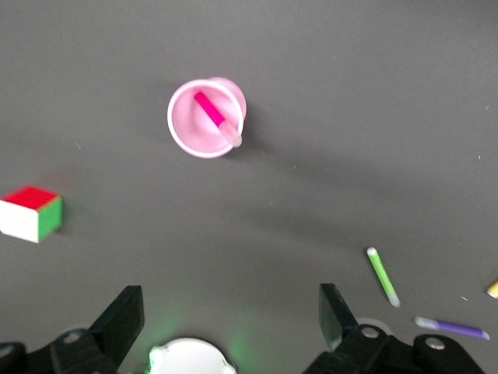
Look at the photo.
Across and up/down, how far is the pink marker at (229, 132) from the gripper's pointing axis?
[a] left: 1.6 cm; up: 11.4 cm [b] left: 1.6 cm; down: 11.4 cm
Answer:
a
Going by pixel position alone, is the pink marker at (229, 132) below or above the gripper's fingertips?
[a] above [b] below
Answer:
a
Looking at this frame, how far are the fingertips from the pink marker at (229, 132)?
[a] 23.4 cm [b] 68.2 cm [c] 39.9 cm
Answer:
a
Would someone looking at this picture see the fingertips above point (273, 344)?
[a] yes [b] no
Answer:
a
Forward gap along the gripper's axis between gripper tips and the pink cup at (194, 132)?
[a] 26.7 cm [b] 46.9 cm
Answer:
a
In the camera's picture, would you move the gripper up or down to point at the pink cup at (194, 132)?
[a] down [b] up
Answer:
b
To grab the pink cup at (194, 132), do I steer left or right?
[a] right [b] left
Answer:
b
